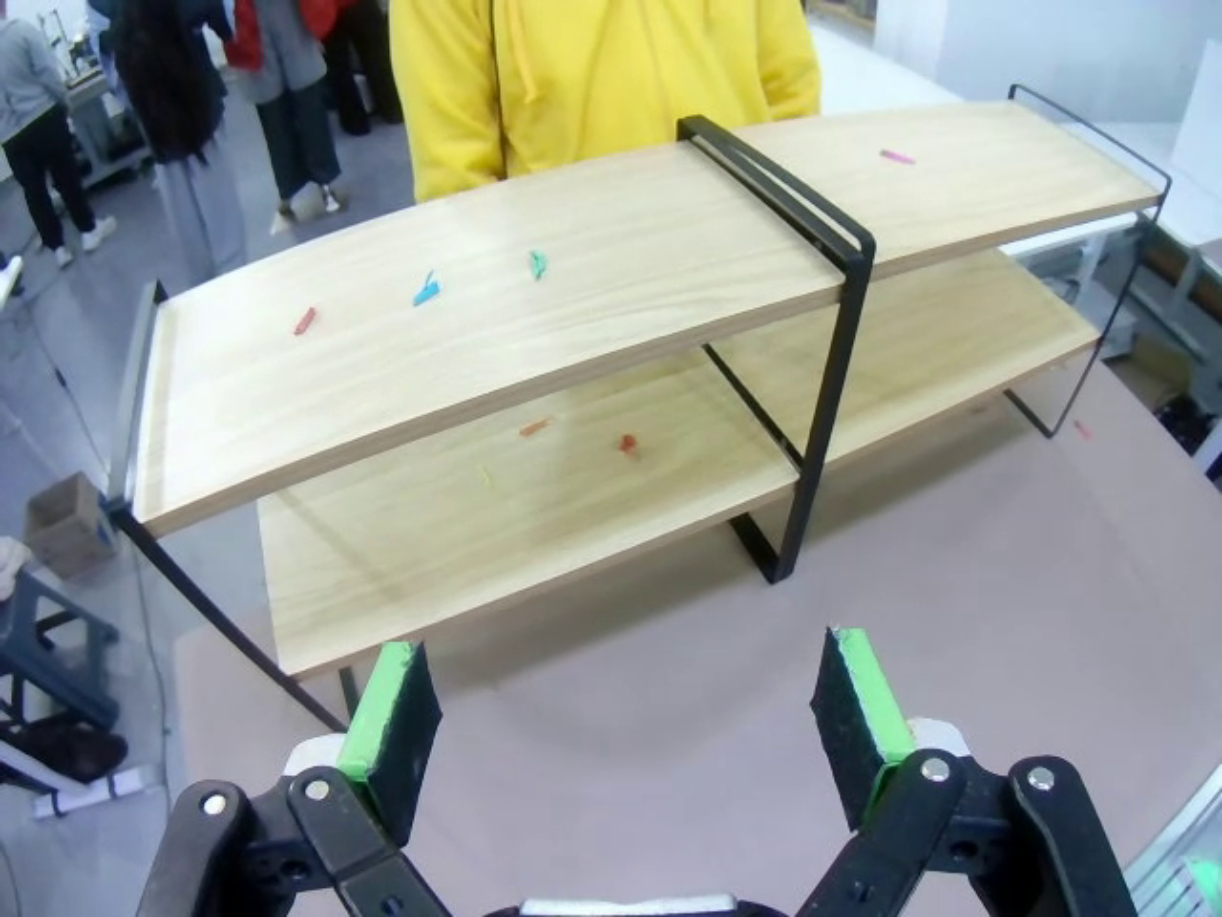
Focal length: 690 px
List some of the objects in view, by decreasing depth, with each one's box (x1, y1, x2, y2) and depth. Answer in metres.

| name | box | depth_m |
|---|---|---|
| cardboard box | [1130, 334, 1193, 394] | 1.832 |
| cardboard box | [23, 472, 116, 579] | 1.545 |
| blue plastic stool | [0, 569, 118, 730] | 1.137 |

